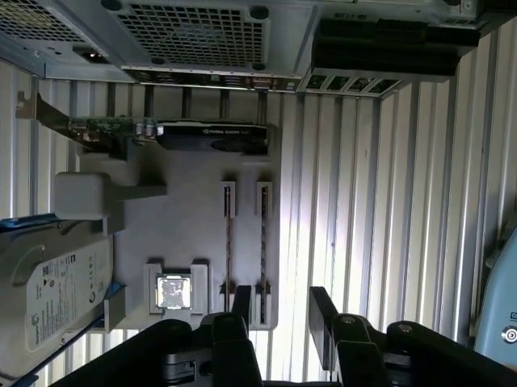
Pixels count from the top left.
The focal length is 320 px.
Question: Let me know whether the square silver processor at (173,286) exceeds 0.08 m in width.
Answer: no

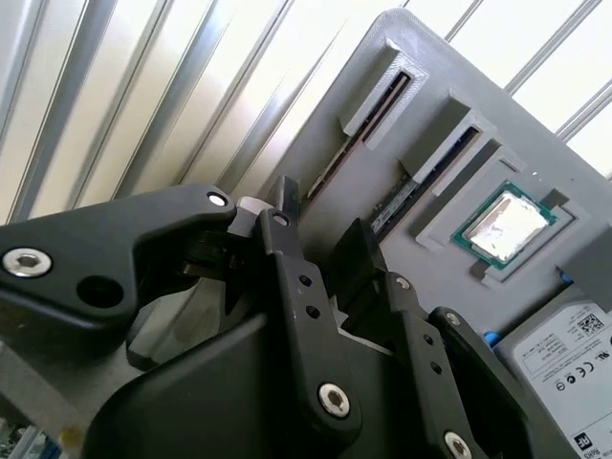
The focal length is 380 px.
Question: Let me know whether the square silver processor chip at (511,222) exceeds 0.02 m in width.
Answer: yes

